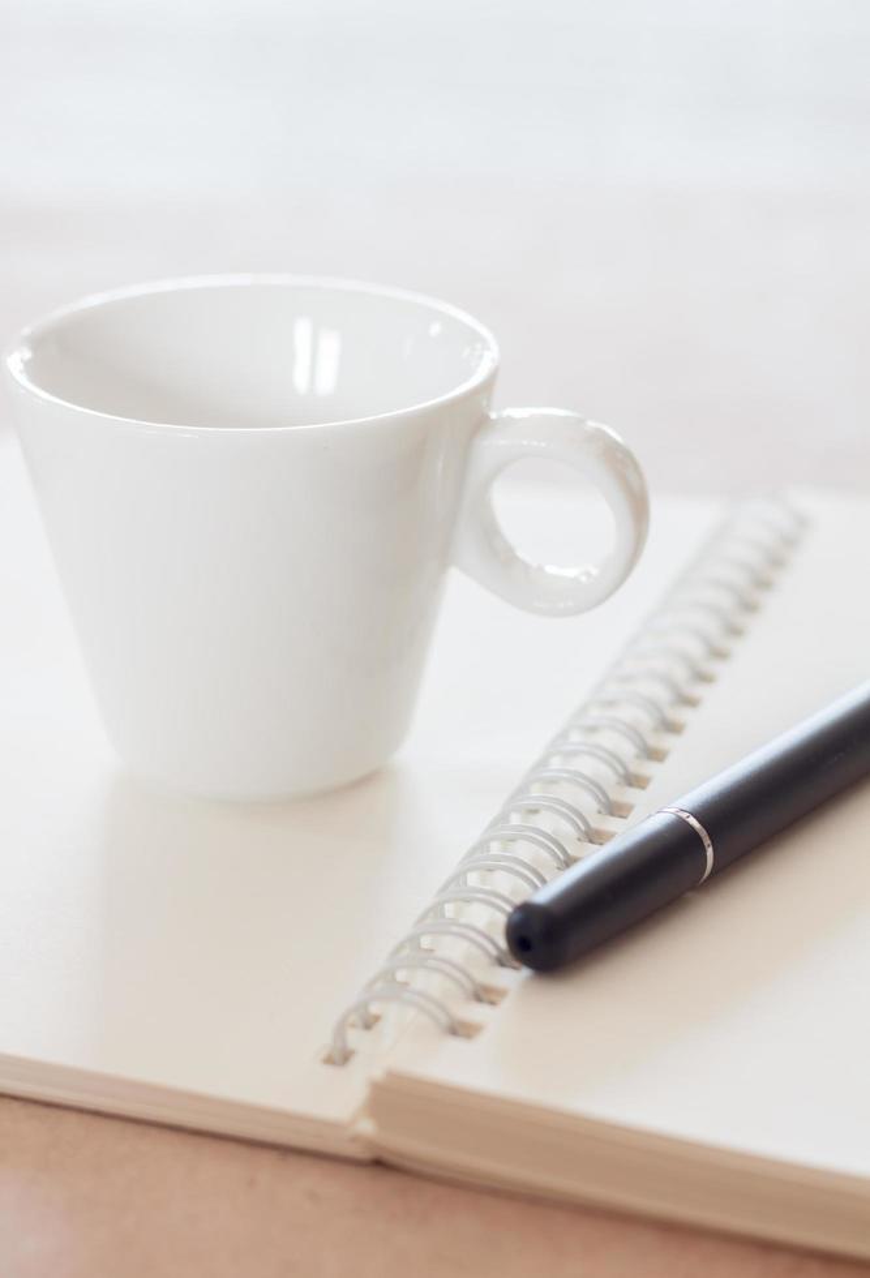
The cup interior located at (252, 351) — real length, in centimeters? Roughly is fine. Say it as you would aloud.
eight centimetres
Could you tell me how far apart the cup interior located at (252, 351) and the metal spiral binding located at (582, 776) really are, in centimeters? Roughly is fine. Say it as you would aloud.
ten centimetres
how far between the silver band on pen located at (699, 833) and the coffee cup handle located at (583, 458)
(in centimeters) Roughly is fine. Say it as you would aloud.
six centimetres
